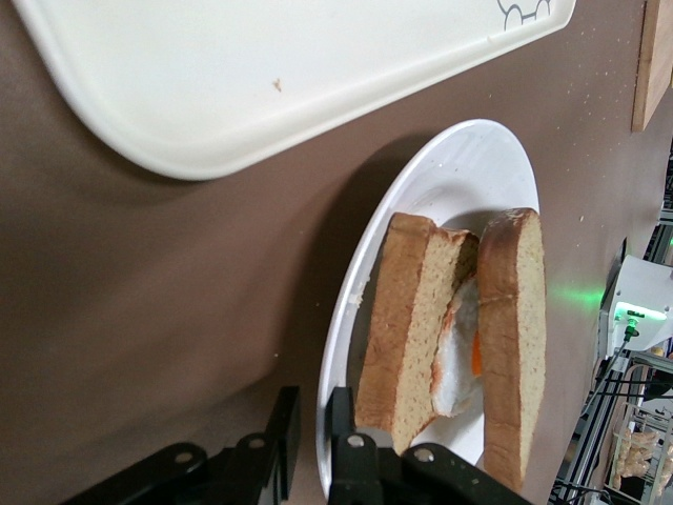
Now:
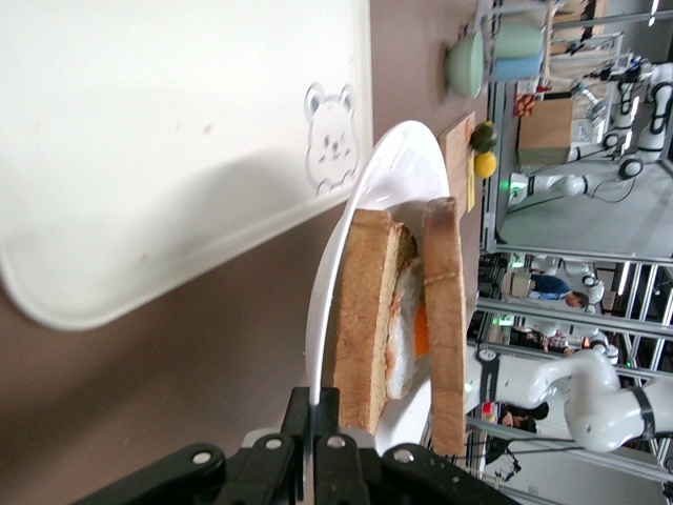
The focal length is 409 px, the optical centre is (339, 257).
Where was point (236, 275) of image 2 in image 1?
[402, 133]
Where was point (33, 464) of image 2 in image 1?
[156, 380]
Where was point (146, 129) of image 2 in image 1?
out of view
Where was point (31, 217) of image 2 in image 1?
out of view
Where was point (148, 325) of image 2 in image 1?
[290, 195]
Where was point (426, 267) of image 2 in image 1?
moved
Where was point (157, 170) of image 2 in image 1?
out of view
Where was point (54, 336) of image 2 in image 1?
[156, 195]
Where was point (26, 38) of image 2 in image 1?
out of view
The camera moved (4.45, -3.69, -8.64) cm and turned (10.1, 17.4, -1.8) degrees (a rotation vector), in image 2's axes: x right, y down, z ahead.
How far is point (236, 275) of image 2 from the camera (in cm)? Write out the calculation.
In image 1: (402, 133)
Lens distortion: small
With the camera's turn undone = (402, 133) rotated by (-10.1, -17.4, 1.8) degrees = (279, 209)
Parallax in y = 209 − 275 = -66 px
Pixels from centre = 209 − 257 = -48 px
Depth = (focal length × move down − pixels from centre × move ahead) ÷ parallax = (409 × (-3.69) − (-48) × (-8.64)) ÷ (-66) = (-1509.21 − 414.72) ÷ (-66) = -1923.93 ÷ (-66) = 29.2 cm
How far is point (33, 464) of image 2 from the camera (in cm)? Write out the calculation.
In image 1: (156, 380)
Lens distortion: small
With the camera's turn undone = (156, 380) rotated by (-10.1, -17.4, 1.8) degrees = (-56, 495)
Parallax in x = -56 − 33 = -89 px
Pixels from centre = -56 − 339 = -395 px
Depth = (focal length × move right − pixels from centre × move ahead) ÷ parallax = (409 × 4.45 − (-395) × (-8.64)) ÷ (-89) = (1820.05 − 3412.8) ÷ (-89) = -1592.75 ÷ (-89) = 17.9 cm
